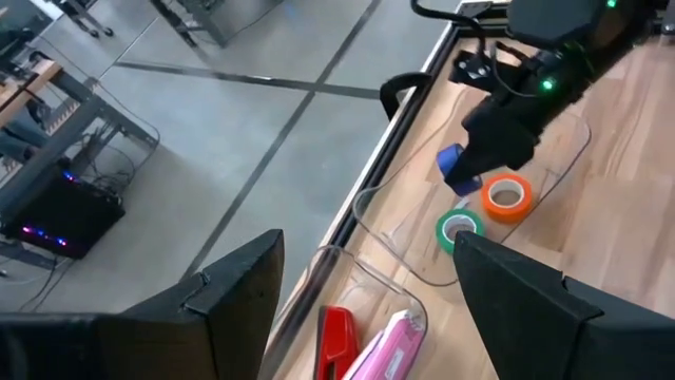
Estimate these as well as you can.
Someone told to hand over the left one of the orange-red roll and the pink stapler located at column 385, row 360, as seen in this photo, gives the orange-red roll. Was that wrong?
Yes.

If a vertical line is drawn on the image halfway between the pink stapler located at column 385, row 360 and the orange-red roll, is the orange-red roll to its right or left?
Right.

